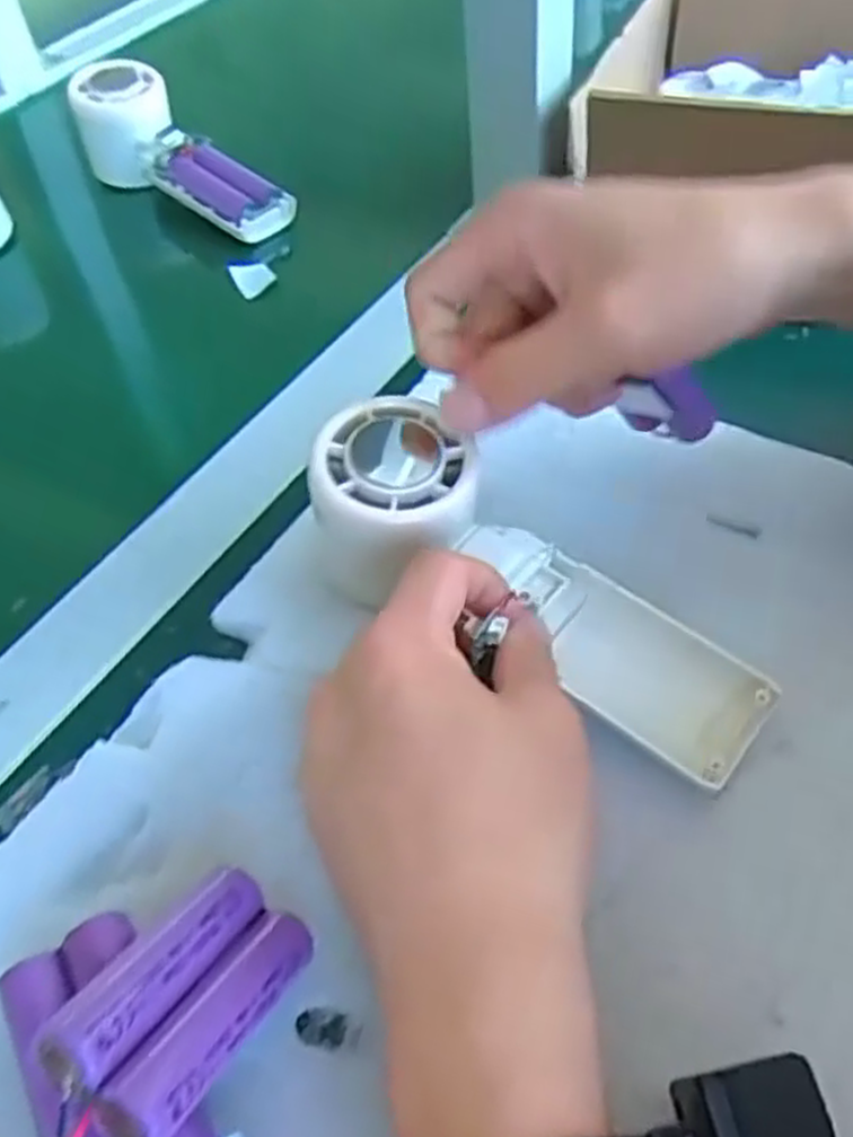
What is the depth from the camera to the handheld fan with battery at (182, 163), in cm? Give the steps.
Edge pixels: (75, 73), (261, 244)
Real span across the view ≈ 15.2 cm
Apparent span = sqrt((261 - 75)^2 + (244 - 73)^2) = 253 px
Focal length ≈ 900 px
Distance from the camera = focal length * real span / apparent span = 900 * 15.2 / 253 = 54.1 cm
